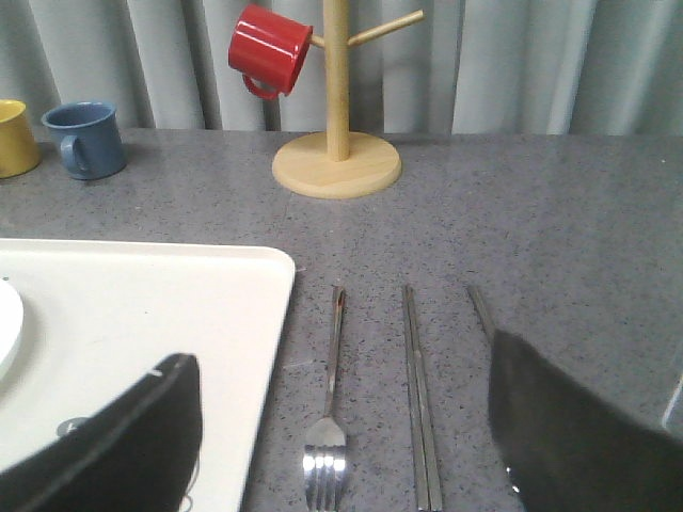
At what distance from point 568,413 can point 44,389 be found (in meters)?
0.365

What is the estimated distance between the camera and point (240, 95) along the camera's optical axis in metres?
0.689

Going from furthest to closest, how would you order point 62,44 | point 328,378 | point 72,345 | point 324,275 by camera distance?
1. point 62,44
2. point 324,275
3. point 72,345
4. point 328,378

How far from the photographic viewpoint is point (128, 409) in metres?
0.088

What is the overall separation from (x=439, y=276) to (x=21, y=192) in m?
0.452

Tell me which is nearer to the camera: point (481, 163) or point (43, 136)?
point (481, 163)

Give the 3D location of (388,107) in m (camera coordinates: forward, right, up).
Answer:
(0.674, 0.065, 0.175)

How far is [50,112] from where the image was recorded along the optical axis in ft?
1.912

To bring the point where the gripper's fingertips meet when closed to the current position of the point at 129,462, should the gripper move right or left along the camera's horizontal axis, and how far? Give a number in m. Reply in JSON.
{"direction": "left", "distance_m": 0.035}

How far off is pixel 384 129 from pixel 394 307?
341 millimetres

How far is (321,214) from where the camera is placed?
52.7cm

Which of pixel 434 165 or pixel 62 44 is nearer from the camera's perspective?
pixel 434 165

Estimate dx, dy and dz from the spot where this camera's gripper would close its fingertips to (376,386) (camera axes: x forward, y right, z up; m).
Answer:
(0.237, 0.022, -0.064)

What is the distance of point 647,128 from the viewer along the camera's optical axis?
670 millimetres

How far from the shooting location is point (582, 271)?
1.468 feet

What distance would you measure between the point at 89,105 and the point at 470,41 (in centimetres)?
44.4

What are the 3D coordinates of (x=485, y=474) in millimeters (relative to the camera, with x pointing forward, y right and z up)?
(302, 84, -132)

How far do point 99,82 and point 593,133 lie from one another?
645 millimetres

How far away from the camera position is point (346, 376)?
36.1 cm

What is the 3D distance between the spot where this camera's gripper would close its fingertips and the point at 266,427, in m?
0.234

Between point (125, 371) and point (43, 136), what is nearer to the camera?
point (125, 371)

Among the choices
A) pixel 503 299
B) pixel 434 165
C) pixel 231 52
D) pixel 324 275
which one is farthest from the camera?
pixel 434 165

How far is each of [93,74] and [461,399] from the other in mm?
618

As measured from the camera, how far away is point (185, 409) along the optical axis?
4.14 inches

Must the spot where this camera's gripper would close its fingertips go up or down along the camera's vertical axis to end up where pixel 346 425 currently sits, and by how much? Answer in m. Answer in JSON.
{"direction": "down", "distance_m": 0.082}

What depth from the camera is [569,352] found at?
0.375 meters

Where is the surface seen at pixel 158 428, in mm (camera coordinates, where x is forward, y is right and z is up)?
(92, -31, -32)
